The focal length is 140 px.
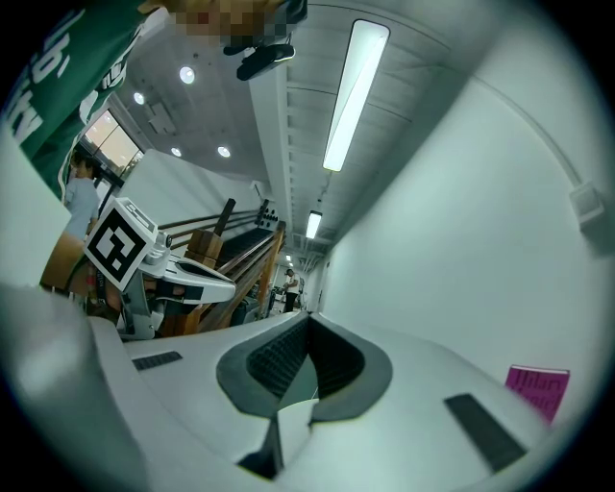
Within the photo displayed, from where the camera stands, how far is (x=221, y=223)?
302.9cm

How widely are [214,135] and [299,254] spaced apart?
3347mm

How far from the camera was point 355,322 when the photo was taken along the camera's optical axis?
1.257 metres

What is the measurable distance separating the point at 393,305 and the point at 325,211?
7.123ft

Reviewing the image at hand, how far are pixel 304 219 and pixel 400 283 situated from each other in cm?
265.3

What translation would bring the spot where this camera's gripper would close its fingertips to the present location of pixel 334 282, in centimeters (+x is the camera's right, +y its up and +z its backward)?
(46.4, -63.5, -240.8)

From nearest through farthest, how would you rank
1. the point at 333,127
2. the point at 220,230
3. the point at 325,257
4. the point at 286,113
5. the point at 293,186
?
the point at 333,127, the point at 286,113, the point at 293,186, the point at 220,230, the point at 325,257

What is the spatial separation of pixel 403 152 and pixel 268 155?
4.472 feet

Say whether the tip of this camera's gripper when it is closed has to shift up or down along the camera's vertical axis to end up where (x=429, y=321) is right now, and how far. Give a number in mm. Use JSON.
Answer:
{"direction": "down", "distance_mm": 295}

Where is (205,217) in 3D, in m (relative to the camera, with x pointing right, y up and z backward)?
(-2.123, 0.529, -2.561)

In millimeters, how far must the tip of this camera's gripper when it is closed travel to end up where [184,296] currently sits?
141

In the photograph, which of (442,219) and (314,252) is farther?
(314,252)

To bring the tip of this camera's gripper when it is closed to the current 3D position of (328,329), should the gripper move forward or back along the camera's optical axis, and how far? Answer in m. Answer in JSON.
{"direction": "back", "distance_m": 0.023}

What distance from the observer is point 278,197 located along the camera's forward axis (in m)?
2.276

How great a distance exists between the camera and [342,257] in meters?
2.434

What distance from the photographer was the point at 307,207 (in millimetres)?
2712

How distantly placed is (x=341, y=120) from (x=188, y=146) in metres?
2.776

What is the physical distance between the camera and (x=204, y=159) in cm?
217.1

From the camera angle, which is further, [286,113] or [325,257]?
[325,257]

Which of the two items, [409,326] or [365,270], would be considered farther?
[365,270]

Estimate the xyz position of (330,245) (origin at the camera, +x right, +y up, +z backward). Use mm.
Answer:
(542, -51, -3740)

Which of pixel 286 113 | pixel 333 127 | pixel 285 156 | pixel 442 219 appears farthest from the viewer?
pixel 285 156

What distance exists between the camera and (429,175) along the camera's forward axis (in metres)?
0.678

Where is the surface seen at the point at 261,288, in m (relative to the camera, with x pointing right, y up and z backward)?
(-0.925, -0.883, -2.681)

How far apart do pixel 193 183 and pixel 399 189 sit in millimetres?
2987

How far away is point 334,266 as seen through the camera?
109.79 inches

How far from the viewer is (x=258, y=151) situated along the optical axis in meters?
2.039
